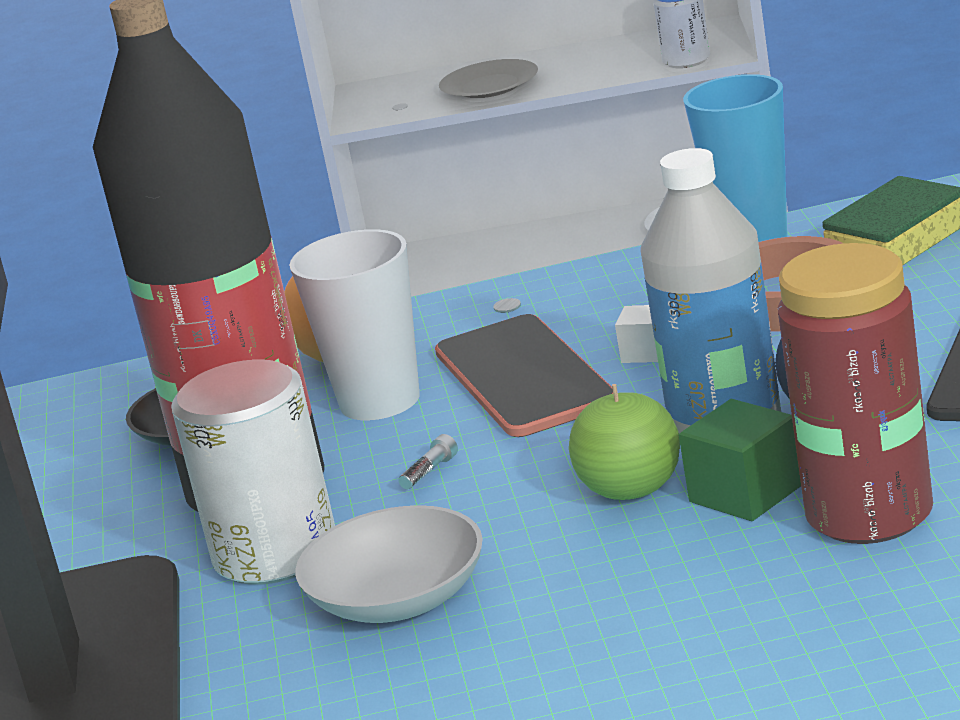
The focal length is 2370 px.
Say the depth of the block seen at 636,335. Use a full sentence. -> The distance between the lens and the block seen at 636,335 is 1.50 m.
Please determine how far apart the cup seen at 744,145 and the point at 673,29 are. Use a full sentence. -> The vector from the cup seen at 744,145 to the point at 673,29 has a length of 1.73 m.
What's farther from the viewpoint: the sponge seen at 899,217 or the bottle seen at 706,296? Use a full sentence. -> Between the sponge seen at 899,217 and the bottle seen at 706,296, the more distant from the lens is the sponge.
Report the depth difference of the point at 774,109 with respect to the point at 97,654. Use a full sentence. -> With the point at 97,654 set to zero depth, the point at 774,109 sits at 0.29 m.
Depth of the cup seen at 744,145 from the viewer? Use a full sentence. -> The estimated depth of the cup seen at 744,145 from the camera is 1.58 m.
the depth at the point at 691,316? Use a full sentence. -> The point at 691,316 has a depth from the camera of 1.36 m.
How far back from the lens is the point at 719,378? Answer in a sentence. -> The distance from the camera to the point at 719,378 comes out to 1.37 m.
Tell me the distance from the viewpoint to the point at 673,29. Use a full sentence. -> In this image, the depth of the point at 673,29 is roughly 3.29 m.
